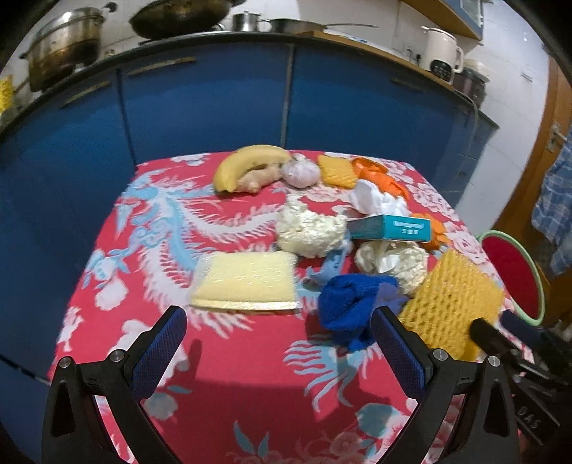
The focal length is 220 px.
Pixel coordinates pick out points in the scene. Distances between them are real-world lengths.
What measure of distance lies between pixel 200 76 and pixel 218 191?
300 millimetres

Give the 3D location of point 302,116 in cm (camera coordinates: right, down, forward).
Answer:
(5.4, -32.1, 48.6)

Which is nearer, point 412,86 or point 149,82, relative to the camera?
point 149,82

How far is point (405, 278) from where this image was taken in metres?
0.157

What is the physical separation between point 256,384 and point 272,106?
526 millimetres

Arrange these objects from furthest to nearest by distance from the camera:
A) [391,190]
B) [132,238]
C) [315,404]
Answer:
[391,190]
[132,238]
[315,404]

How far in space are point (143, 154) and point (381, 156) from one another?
708 millimetres

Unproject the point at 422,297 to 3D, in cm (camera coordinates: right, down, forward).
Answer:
(10.9, 4.1, 14.2)

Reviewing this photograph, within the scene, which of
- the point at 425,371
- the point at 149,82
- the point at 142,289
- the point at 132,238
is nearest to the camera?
the point at 425,371

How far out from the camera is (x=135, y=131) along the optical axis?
1.216ft

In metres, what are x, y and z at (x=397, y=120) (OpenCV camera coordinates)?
(0.371, -0.395, 0.553)

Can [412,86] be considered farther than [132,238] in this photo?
Yes

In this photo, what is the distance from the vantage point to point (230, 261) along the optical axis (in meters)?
0.180

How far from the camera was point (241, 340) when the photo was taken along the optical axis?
155 millimetres

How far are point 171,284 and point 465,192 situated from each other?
5.122 ft

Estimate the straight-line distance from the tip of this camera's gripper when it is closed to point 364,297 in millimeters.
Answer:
54

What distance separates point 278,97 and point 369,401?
1.828 feet

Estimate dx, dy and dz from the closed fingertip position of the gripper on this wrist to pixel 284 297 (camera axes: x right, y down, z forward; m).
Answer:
(0.003, 0.007, 0.037)

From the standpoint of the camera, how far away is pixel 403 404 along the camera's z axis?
118 millimetres

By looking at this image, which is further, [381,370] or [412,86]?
[412,86]

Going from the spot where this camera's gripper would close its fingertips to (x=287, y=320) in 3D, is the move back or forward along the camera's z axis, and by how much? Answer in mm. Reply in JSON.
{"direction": "forward", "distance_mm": 39}

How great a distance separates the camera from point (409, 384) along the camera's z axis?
0.202 feet

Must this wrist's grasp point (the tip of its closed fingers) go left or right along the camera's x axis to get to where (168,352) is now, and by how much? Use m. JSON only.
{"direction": "left", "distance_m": 0.051}

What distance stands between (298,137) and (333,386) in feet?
1.802

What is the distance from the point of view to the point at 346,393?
0.423ft

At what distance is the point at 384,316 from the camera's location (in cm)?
9.5

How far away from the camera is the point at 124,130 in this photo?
0.356 m
